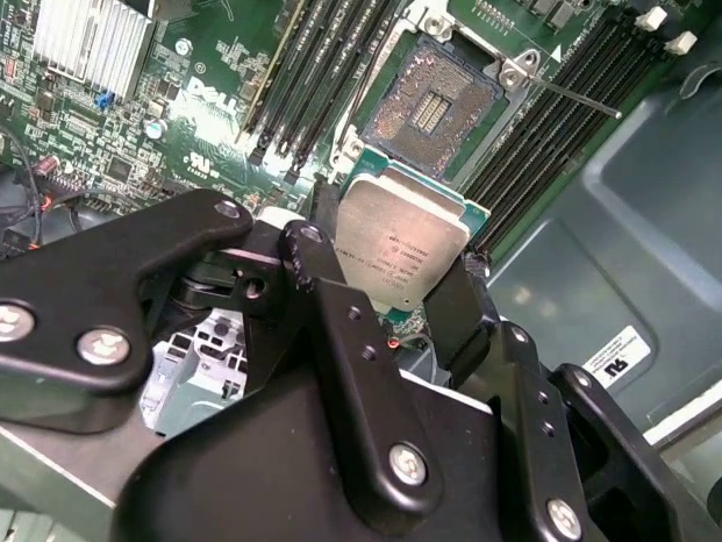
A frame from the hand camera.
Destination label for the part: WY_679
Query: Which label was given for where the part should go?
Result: The part should go to the place labelled WY_679.
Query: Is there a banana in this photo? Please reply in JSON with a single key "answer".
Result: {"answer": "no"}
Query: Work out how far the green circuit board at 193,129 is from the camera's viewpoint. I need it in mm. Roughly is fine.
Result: 243
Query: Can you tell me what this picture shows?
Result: A black gripper is holding a computer processor near an open socket on a green circuit board inside a metal case.
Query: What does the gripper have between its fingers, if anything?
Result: A computer processor chip
